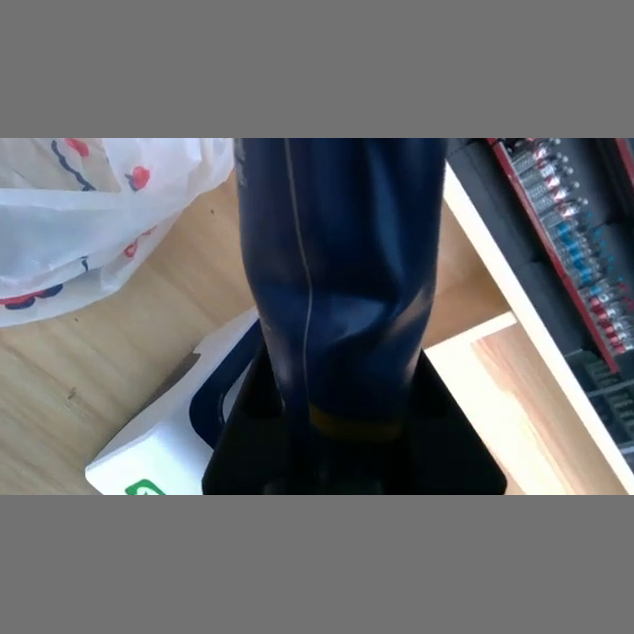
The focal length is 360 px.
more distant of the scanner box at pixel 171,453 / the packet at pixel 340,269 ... The scanner box
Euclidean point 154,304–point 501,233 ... 222.7 centimetres
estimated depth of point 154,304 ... 23.1 centimetres
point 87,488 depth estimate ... 15.7 centimetres
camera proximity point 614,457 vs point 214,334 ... Point 214,334
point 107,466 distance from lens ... 14.7 centimetres
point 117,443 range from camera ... 15.3 centimetres
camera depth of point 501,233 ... 207.3 centimetres
